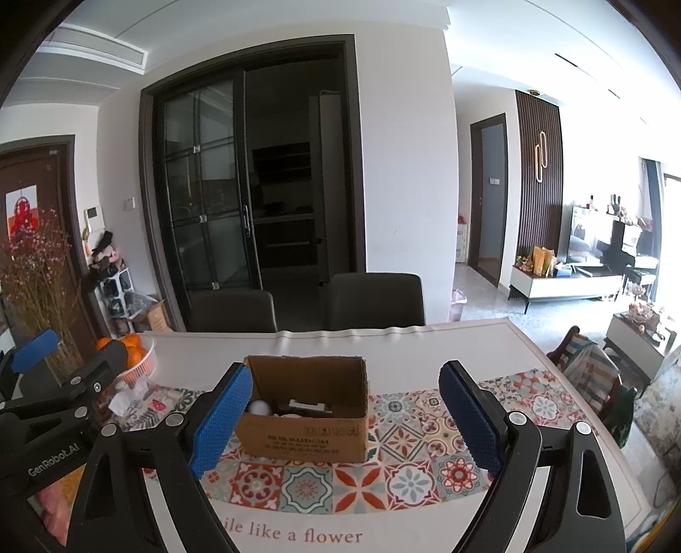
is the camera less than 3ft away from the white ball at (261, 407) Answer: yes
Distance from camera to the spot at pixel (262, 123): does it exceed 5.2ft? Answer: yes
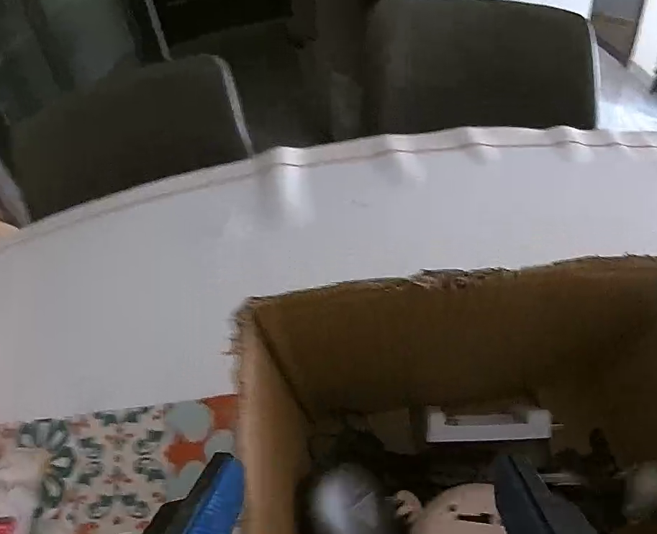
is the camera less than 0.52ft away from the flat white rectangular block at (485, 423) Answer: no
Distance from camera to the open brown cardboard box at (516, 345): does it exceed 0.5ft? Answer: yes
